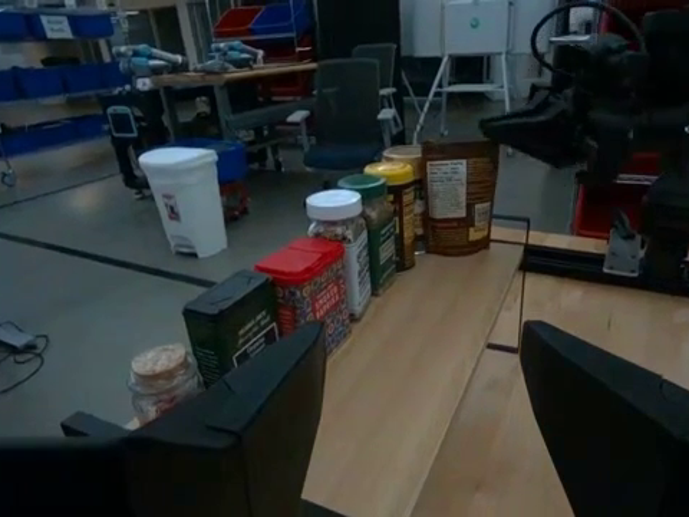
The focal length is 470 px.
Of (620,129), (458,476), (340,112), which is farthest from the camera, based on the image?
(340,112)

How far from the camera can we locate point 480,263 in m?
0.482

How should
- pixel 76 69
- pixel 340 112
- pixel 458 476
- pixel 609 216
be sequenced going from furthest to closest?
1. pixel 76 69
2. pixel 340 112
3. pixel 609 216
4. pixel 458 476

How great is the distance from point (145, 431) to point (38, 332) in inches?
104.25

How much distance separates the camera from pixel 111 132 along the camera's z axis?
3886mm

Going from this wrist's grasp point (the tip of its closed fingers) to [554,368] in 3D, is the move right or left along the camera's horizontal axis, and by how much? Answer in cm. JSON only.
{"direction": "right", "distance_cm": 2.1}

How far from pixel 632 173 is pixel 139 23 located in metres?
5.885

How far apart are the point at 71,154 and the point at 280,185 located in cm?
308.3

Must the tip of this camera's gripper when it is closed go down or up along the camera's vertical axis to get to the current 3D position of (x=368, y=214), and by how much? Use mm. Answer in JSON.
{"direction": "up", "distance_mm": 58}

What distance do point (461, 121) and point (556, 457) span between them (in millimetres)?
5486

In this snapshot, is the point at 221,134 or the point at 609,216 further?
the point at 221,134

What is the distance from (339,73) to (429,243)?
3.174m

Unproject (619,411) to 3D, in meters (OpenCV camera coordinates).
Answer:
(0.041, 0.023, 0.066)

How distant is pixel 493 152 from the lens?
461mm

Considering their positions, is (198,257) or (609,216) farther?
(198,257)

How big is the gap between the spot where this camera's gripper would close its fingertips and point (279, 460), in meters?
0.046

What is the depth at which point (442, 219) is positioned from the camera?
487mm

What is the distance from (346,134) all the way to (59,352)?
7.178 ft

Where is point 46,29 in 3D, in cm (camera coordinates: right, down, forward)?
(-307.7, -237.9, 507.9)

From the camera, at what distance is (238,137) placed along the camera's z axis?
13.088ft

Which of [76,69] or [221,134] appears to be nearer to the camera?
[221,134]

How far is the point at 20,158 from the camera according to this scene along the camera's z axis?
5.399 metres

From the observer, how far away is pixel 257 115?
360.7 cm

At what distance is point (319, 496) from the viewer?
0.251 meters

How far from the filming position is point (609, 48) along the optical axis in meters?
0.395

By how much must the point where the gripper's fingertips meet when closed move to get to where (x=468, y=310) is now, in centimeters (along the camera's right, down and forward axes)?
(9.0, 2.6, 29.4)

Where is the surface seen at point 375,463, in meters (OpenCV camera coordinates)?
(0.018, 0.118, 0.266)
